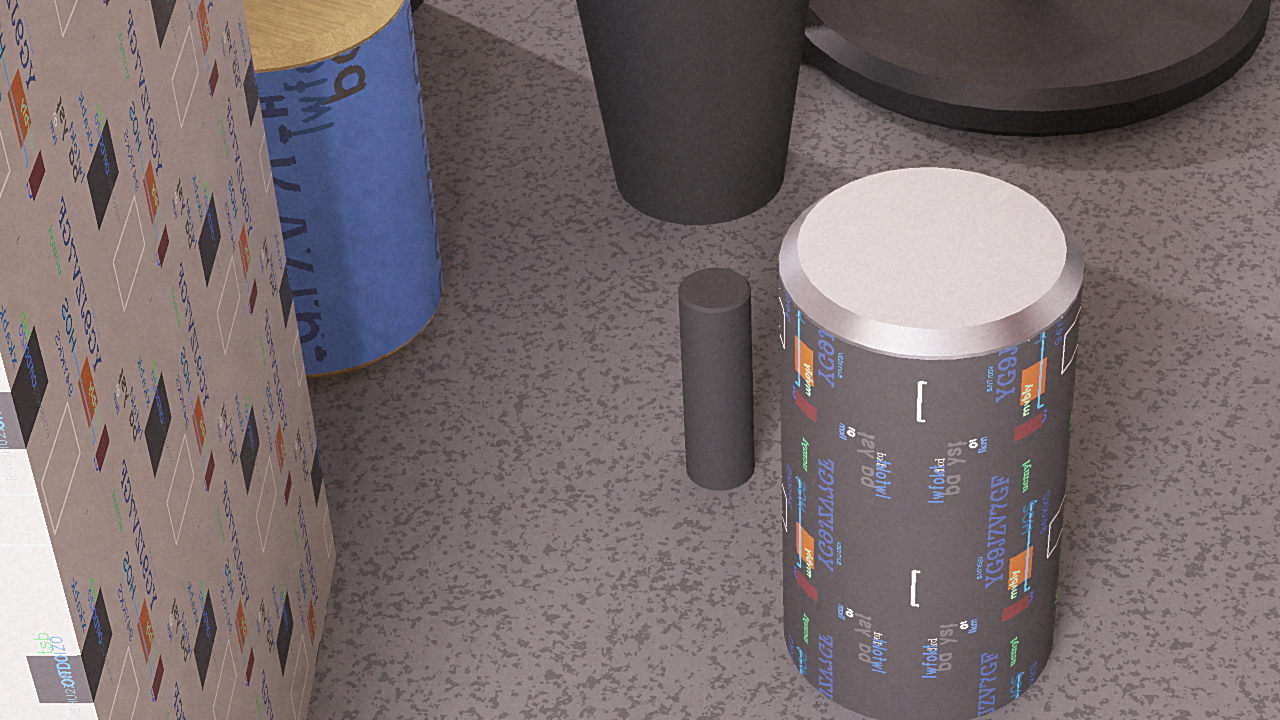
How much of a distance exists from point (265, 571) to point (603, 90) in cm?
22.9

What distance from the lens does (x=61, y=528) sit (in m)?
0.41

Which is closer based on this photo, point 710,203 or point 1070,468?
point 1070,468

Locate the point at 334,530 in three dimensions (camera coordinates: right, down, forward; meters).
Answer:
(-0.080, 0.045, 0.667)

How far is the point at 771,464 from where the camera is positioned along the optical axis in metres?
0.68

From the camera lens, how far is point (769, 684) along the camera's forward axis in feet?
2.03

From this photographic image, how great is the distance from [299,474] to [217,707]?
100 millimetres

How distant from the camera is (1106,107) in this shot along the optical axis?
2.560 ft

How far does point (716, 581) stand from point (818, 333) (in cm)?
12.6

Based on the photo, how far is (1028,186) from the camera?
77.1cm

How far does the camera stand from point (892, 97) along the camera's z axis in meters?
0.80

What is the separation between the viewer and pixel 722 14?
2.316ft

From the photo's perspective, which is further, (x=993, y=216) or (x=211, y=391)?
(x=993, y=216)

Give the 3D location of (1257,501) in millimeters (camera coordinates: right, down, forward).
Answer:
(160, 37, 660)

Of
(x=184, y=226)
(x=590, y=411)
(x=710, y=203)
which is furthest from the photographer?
(x=710, y=203)

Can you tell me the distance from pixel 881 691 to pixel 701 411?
0.10 m

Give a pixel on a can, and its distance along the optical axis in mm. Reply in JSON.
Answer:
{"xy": [925, 440], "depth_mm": 542}

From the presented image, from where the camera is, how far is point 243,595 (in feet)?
1.79
